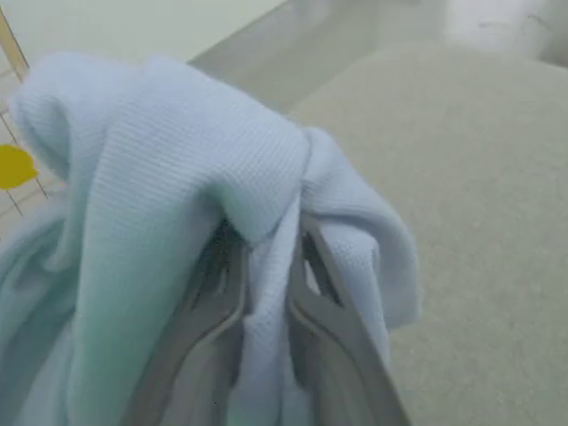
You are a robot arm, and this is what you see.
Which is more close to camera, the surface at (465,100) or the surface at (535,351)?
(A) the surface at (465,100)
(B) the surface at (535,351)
(B) the surface at (535,351)
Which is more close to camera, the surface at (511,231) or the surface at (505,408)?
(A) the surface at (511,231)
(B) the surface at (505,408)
(B) the surface at (505,408)
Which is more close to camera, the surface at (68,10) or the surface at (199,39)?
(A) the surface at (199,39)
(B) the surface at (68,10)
(B) the surface at (68,10)
